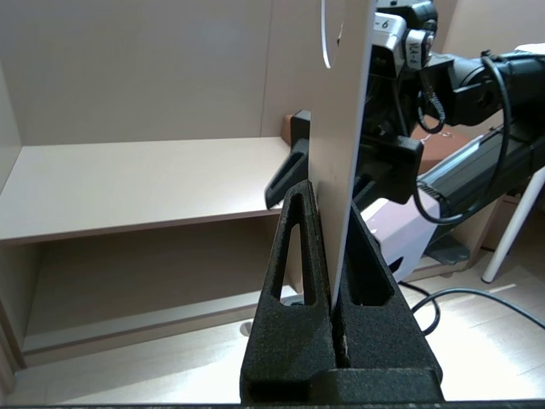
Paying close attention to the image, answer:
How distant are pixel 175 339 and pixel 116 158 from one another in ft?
1.866

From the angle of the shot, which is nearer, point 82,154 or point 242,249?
point 82,154

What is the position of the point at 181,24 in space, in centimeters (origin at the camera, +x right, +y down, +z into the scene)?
(-26.2, -52.3, 108.8)

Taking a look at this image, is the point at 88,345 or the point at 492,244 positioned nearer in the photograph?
the point at 88,345

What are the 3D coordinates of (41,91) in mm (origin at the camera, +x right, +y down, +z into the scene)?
(-630, -310, 1037)

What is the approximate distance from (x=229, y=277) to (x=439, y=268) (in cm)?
80.3

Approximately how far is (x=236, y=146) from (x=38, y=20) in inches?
26.24

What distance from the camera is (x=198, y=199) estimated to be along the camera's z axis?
103.7 centimetres

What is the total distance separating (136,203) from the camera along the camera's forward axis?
97.2cm

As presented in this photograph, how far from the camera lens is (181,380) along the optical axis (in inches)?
39.05

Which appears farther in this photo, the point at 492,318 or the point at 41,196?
the point at 492,318

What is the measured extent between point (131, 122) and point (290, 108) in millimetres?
551

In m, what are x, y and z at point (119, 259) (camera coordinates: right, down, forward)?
(-0.517, 0.185, 1.277)

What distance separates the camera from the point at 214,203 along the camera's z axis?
1.036 m

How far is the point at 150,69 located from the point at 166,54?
0.204 ft

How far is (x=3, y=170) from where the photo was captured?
36.08 inches

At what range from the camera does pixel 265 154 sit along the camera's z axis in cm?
136.2

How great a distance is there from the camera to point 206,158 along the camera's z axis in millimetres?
1248

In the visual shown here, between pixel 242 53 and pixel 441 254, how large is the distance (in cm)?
104.2

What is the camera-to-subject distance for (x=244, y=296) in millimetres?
1246

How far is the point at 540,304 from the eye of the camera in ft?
4.452
